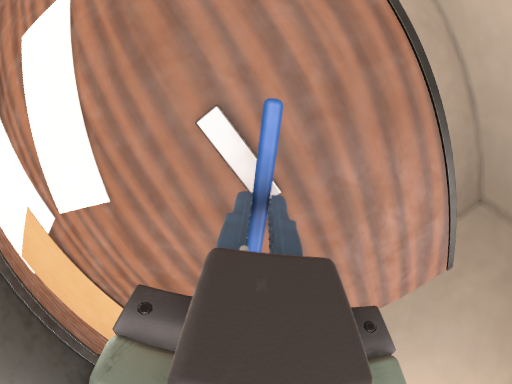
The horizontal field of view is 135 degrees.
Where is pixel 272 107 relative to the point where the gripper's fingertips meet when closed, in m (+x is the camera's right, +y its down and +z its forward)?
(0.008, -0.066, -0.029)

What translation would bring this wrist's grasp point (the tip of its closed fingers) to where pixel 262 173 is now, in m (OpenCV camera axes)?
(0.001, -0.022, -0.011)

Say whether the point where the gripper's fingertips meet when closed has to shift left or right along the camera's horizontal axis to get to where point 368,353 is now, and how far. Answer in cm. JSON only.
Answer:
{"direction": "right", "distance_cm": 2.7}

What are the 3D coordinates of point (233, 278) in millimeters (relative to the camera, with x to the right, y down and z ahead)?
(-4, 17, 41)

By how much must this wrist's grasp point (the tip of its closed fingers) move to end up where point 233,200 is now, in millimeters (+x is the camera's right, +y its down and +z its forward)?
(-32, 2, 106)

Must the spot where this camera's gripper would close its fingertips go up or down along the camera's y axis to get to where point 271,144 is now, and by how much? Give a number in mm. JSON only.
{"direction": "up", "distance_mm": 42}

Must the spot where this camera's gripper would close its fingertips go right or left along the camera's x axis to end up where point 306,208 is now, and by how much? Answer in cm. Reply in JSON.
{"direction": "right", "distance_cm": 6.2}

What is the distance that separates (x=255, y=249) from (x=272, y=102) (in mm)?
120

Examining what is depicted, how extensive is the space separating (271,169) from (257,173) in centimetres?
1.1

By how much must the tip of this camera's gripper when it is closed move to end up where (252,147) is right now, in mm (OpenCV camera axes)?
(-8, -60, 79)

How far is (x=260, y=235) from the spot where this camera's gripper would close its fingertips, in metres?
0.030

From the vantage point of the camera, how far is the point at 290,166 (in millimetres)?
255

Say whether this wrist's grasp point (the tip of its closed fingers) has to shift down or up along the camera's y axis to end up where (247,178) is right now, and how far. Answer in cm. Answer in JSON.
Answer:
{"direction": "up", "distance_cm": 2.4}

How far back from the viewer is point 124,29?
0.616 feet

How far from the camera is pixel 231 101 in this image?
0.227 m

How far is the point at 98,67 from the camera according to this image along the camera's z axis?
0.206 m

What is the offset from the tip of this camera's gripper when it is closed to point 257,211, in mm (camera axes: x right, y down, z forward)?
(-2, 7, 1)

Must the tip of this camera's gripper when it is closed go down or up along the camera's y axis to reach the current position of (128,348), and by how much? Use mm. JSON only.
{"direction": "down", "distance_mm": 30}

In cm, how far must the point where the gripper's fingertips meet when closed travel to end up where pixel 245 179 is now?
9.1
